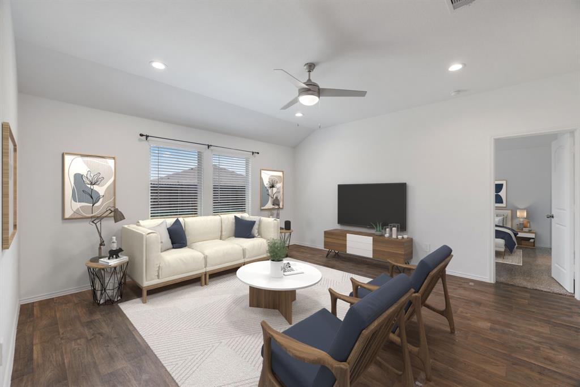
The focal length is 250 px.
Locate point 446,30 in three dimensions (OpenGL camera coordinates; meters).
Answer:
(1.47, 1.54, -2.32)

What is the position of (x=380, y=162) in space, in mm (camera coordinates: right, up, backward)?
(1815, 615, -4945)

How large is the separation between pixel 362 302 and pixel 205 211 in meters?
4.16

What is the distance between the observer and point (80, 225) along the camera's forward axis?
339cm

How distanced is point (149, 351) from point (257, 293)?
115cm

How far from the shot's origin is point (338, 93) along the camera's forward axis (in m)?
2.72

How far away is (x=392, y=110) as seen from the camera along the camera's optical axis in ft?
15.2

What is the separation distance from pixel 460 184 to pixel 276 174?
12.4 ft

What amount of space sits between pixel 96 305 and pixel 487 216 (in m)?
5.47

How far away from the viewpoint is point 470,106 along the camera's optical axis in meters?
3.89

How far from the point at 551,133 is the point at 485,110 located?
0.84 m

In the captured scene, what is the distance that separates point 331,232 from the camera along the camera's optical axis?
5195mm

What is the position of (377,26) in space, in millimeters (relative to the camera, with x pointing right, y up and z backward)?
(810, 1542, -2279)

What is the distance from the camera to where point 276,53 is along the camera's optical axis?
8.87 ft

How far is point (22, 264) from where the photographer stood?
9.73 ft

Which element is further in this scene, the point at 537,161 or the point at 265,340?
the point at 537,161

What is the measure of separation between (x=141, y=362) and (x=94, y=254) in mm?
2277

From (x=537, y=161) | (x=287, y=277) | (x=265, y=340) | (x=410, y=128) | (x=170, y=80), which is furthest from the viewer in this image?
(x=537, y=161)

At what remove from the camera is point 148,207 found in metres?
4.07

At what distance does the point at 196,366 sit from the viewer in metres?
1.93

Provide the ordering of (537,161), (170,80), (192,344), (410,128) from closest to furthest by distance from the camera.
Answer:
(192,344)
(170,80)
(410,128)
(537,161)

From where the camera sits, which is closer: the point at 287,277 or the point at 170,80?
the point at 287,277

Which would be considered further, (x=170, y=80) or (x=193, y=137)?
(x=193, y=137)
